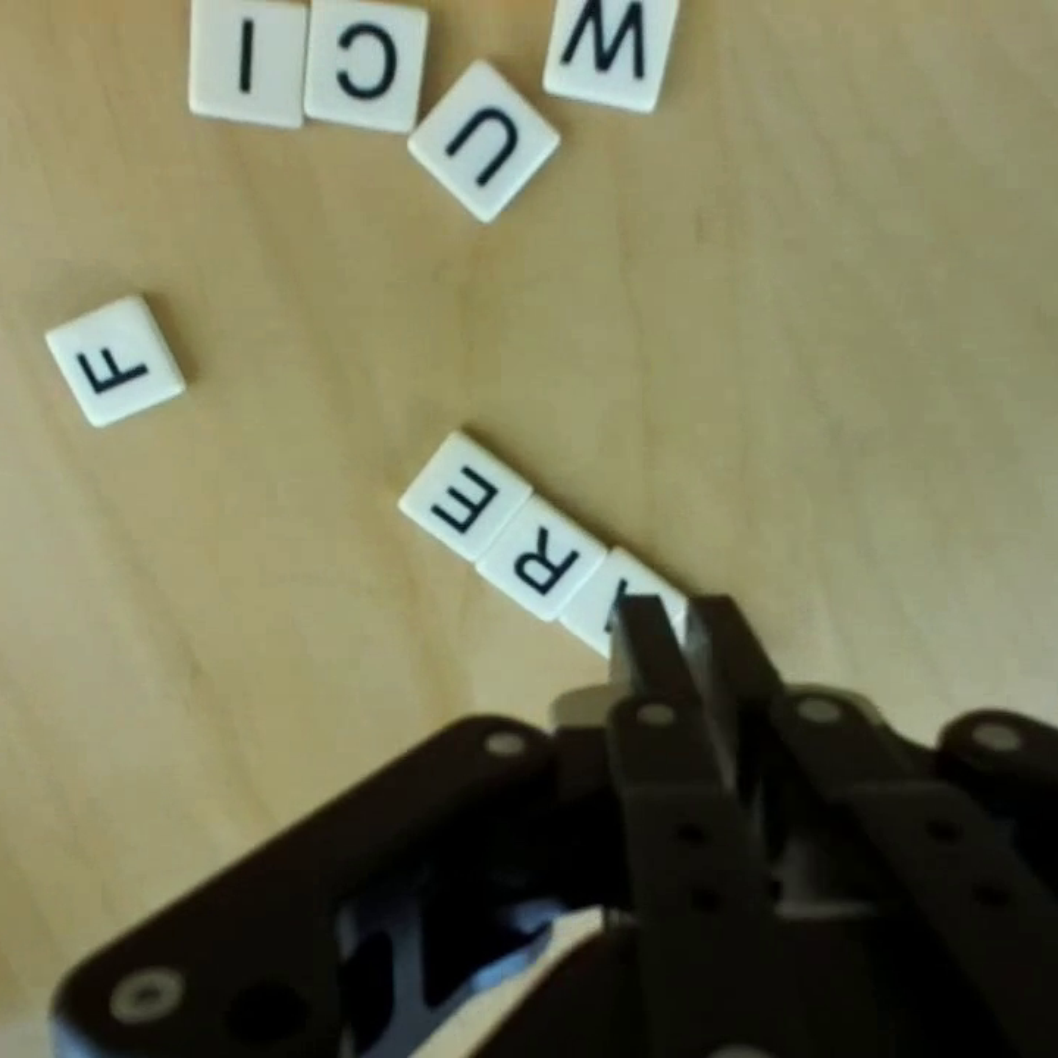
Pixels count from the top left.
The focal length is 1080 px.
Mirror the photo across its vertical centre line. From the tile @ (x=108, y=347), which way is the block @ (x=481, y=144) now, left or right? left
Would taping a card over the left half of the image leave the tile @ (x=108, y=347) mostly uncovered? no
